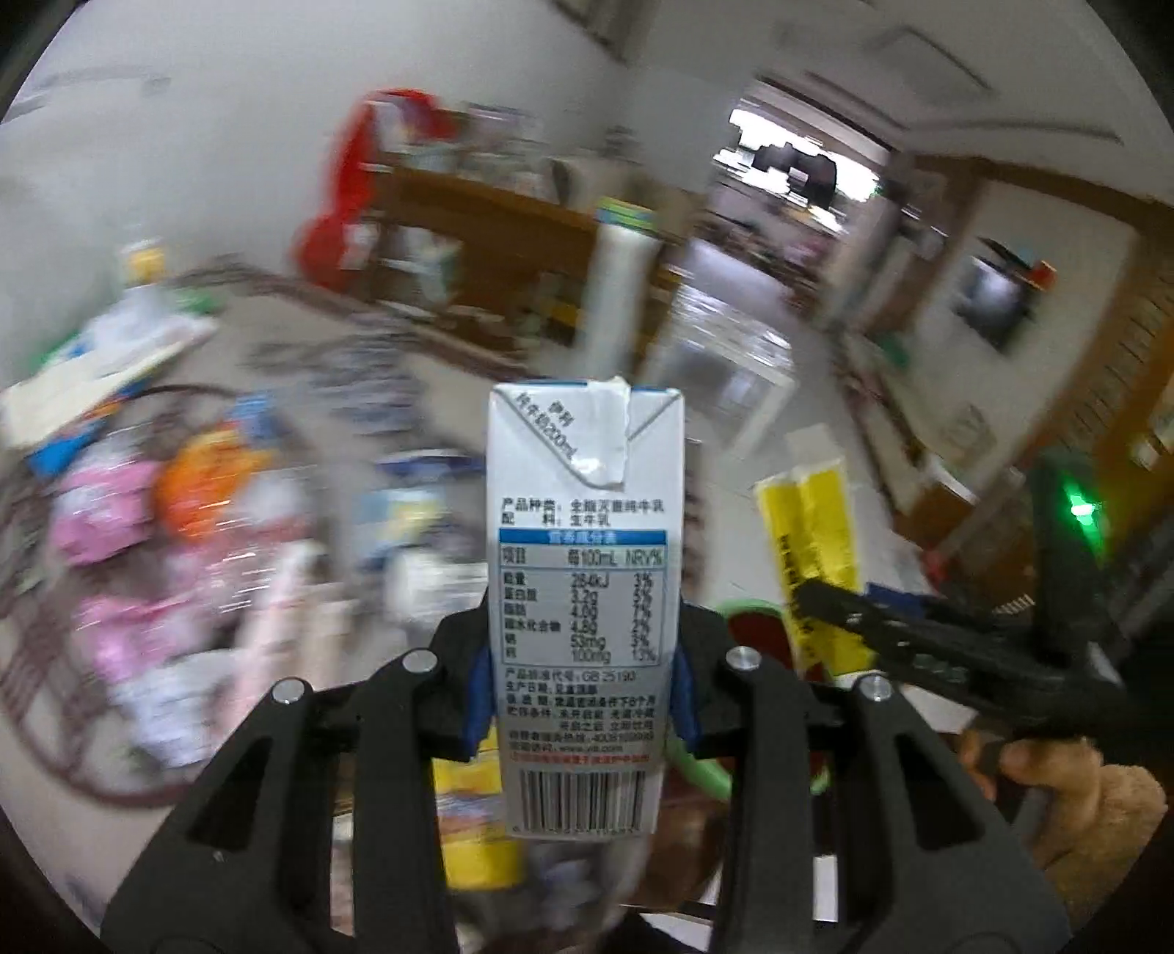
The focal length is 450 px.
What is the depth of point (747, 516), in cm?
165.5
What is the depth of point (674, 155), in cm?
284.7
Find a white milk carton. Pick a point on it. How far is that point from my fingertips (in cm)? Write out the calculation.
Where the fingertips would meet: at (582, 579), depth ≈ 13.1 cm
White milk carton: at (585, 461), depth ≈ 8.5 cm
Forward = object depth − fingertip depth = 8.5 − 13.1 = -4.6 cm
Right of the fingertips ≈ 0.1 cm
Down from the fingertips ≈ -3.5 cm
Total distance = √(forward² + right² + down²) = √((-4.6)² + 0.1² + (-3.5)²) = 5.8 cm
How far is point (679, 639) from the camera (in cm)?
8.8
